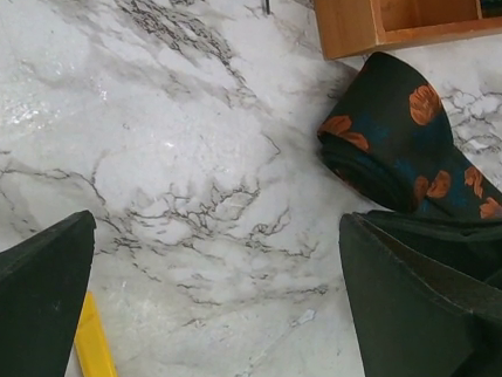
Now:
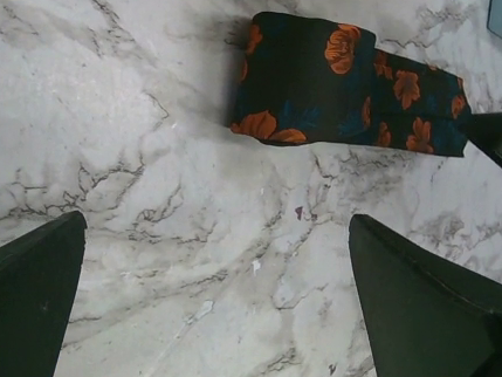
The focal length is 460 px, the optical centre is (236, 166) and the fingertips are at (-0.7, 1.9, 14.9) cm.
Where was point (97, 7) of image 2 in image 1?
[230, 73]
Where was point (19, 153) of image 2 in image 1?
[172, 173]
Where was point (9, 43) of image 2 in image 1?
[172, 99]
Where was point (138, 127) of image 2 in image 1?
[256, 159]
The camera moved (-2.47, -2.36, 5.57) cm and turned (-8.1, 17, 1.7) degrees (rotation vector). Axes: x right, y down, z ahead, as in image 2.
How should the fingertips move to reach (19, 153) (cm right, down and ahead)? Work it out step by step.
Match in image 1: (172, 173)
Lens distortion: small
Without the rotation = (172, 173) rotated by (8.1, -17, -1.7) degrees = (20, 109)
Parallax in y = 109 - 153 = -44 px
Pixels from centre = 109 - 166 = -57 px
Depth = (focal length · move down - pixels from centre · move ahead) / parallax = (460 · (-2.36) - (-57) · 5.57) / (-44) = (-1085.6 - (-317.49)) / (-44) = -768.11 / (-44) = 17.5 cm
Right of the camera = (x - centre x) · depth / focal length = (19 - 236) · 17.5 / 460 = -8.3 cm
Down from the camera = (y - centre y) · depth / focal length = (153 - 166) · 17.5 / 460 = -0.5 cm
Offset = (right, down, depth) - fingertips = (-8.3, -0.5, 17.5) - (-0.7, 1.9, 14.9) = (-7.6, -2.4, 2.6) cm
Is that point where the fingertips would close? no
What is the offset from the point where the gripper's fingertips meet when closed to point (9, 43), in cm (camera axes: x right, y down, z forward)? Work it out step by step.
Match in image 1: (172, 99)
Lens distortion: small
Without the rotation = (172, 99) rotated by (8.1, -17, -1.7) degrees = (14, 25)
Parallax in y = 25 - 43 = -18 px
Pixels from centre = 25 - 166 = -141 px
Depth = (focal length · move down - pixels from centre · move ahead) / parallax = (460 · (-2.36) - (-141) · 5.57) / (-18) = (-1085.6 - (-785.37)) / (-18) = -300.23 / (-18) = 16.7 cm
Right of the camera = (x - centre x) · depth / focal length = (9 - 236) · 16.7 / 460 = -8.2 cm
Down from the camera = (y - centre y) · depth / focal length = (43 - 166) · 16.7 / 460 = -4.5 cm
Offset = (right, down, depth) - fingertips = (-8.2, -4.5, 16.7) - (-0.7, 1.9, 14.9) = (-7.5, -6.4, 1.8) cm
Is that point where the fingertips would close? no
